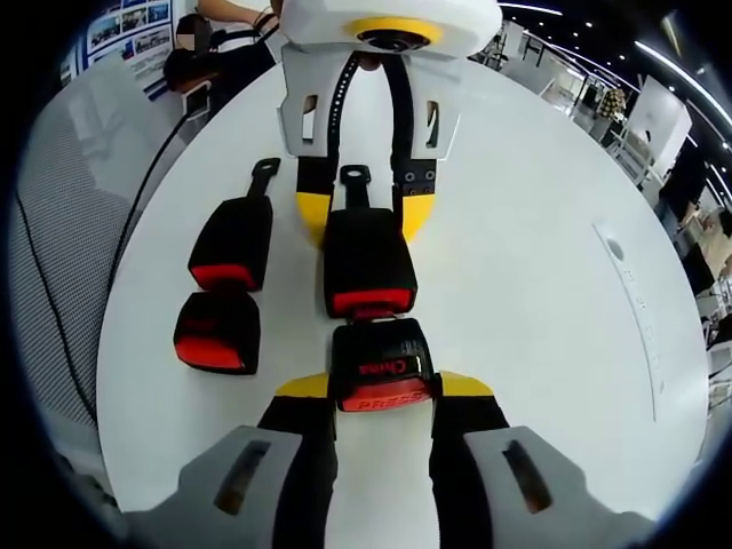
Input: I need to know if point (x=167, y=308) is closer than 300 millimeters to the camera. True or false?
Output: true
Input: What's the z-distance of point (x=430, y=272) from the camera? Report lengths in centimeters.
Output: 17.5 centimeters
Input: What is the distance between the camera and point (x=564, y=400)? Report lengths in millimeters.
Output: 125 millimeters
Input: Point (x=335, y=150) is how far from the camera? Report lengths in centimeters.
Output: 12.2 centimeters
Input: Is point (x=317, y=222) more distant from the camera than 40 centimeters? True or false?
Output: false
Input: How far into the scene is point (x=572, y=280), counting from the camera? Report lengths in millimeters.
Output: 187 millimeters
